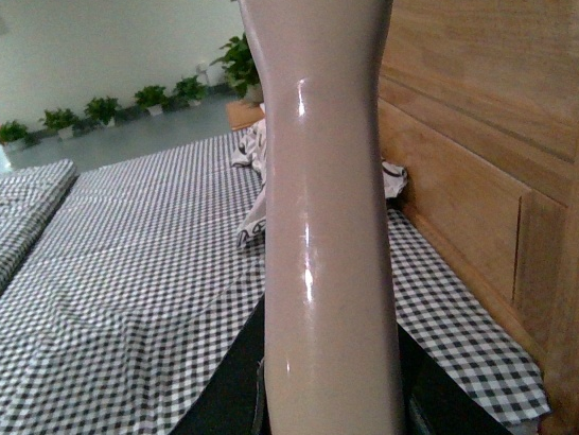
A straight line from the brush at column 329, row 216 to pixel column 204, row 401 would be 3.7 cm long.
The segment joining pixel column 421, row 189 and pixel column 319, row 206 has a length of 78.9 cm.
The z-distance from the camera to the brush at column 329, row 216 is 7.7 cm.
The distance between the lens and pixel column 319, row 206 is 7.7 cm.
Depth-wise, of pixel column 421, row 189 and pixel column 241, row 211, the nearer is pixel column 421, row 189.
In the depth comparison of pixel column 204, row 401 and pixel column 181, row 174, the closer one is pixel column 204, row 401.
